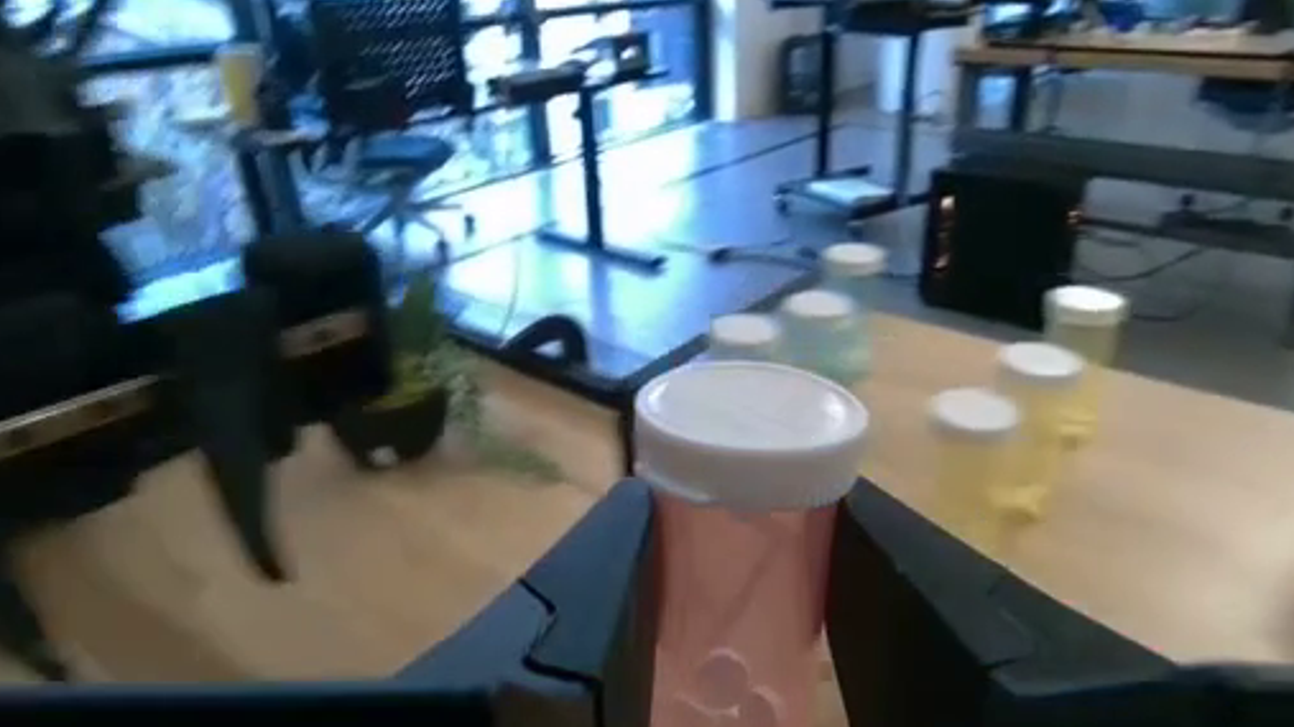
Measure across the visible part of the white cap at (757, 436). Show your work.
Real span ~ 2.6 cm
Endpoints: (636, 436), (863, 436)
Span in the image = 863 - 636 = 227 px
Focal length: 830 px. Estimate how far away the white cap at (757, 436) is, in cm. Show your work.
Distance = focal length * real span / span in the image = 830 * 2.6 / 227 = 9.5 cm
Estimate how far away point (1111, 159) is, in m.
2.81
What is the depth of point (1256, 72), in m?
2.47
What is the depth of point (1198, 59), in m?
2.54
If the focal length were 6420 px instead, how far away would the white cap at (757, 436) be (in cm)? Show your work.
Distance = focal length * real span / span in the image = 6420 * 2.6 / 227 = 73.5 cm
